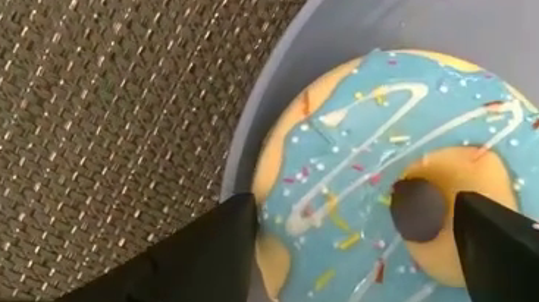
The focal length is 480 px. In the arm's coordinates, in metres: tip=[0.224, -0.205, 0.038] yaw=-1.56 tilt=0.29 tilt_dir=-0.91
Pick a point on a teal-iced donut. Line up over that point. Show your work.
Teal-iced donut: at (414, 210)
Where the gripper would land: (360, 217)
Offset right in the picture ≈ 0.017 m
Offset up in the picture ≈ -0.002 m
Picture right, in the arm's axes = (cos(yaw), sin(yaw)) = (cos(-1.56), sin(-1.56)) = (0.011, -1.000)
Picture up, in the arm's axes = (-sin(yaw), cos(yaw)) = (1.000, 0.011)
Move = offset right × picture right + offset up × picture up = 0.017 × (0.011, -1.000) + (-0.002) × (1.000, 0.011) = (-0.002, -0.017) m
Target = tip + move = (0.224, -0.205) + (-0.002, -0.017) = (0.222, -0.222) m
Distance to move = √((-0.002)² + (-0.017)²) = 0.017 m
Lined up to begin with (within 0.02 m)? 0.017 < 0.02, so yes
